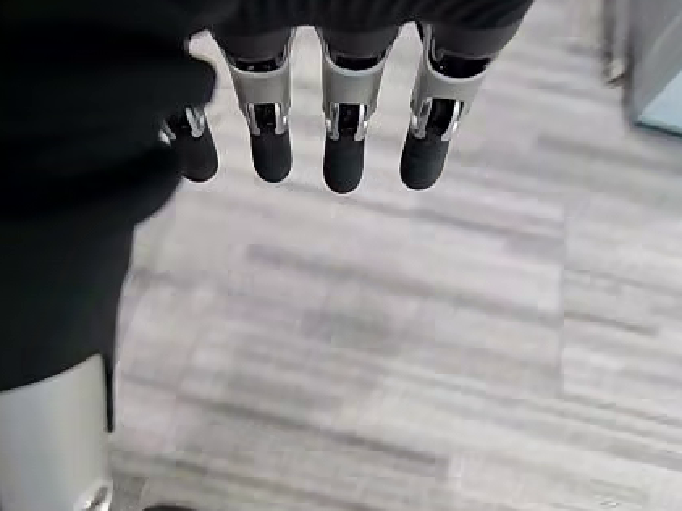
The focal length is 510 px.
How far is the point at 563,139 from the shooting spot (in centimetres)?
79.4

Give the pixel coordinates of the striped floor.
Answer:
(589, 369)

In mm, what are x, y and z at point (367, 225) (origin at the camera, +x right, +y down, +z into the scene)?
(34, -39, 682)

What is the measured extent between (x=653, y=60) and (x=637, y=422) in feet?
1.776

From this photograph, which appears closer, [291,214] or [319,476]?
[319,476]

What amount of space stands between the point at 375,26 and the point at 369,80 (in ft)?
0.227

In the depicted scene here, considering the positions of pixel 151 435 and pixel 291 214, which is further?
pixel 291 214

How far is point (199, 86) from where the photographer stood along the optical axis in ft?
0.229

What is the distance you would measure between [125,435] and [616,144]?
0.782 meters

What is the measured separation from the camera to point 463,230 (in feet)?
2.289

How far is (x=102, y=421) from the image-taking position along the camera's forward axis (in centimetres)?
7.5

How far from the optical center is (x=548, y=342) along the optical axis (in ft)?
2.088

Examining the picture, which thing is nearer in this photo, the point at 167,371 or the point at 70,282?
the point at 70,282

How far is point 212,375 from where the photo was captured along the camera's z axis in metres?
0.559

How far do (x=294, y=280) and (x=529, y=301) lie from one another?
11.71 inches

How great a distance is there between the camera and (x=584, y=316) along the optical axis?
66.0cm

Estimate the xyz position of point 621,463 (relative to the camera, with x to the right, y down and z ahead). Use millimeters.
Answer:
(312, 233, 577)

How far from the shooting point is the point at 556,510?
1.780 feet
